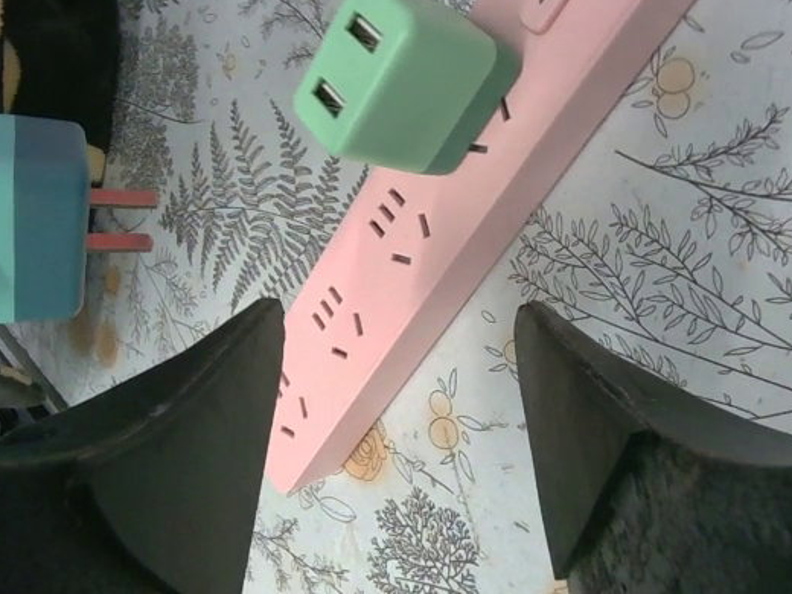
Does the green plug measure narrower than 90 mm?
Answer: yes
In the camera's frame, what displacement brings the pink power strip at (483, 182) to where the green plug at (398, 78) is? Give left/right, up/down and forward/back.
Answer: left 24 mm, up 21 mm, back 34 mm
